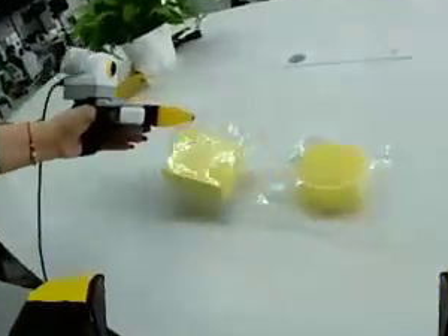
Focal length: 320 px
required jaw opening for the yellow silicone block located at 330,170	77 mm
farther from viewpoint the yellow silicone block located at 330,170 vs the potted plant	the potted plant
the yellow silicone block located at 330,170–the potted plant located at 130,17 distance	632 mm
